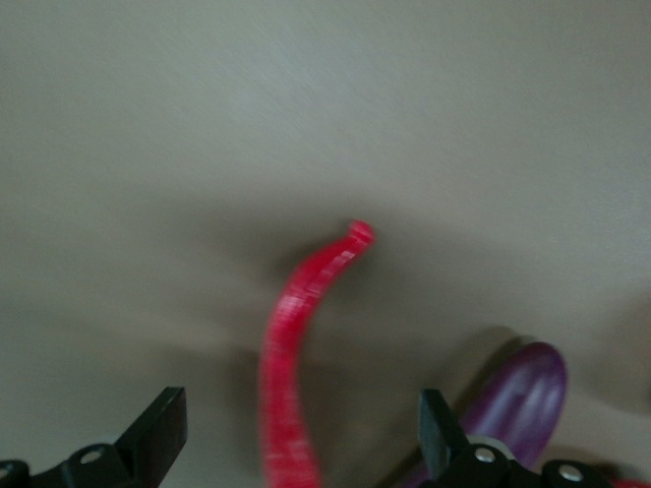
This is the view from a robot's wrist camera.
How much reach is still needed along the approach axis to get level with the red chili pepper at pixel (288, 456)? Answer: 4.9 cm.
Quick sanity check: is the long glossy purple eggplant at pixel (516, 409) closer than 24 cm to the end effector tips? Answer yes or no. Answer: Yes.
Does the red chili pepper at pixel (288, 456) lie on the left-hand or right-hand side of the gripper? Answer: Left.
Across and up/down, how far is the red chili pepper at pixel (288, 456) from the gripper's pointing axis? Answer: 1.2 cm left, 5.9 cm down.
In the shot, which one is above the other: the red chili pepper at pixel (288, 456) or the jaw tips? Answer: The jaw tips.
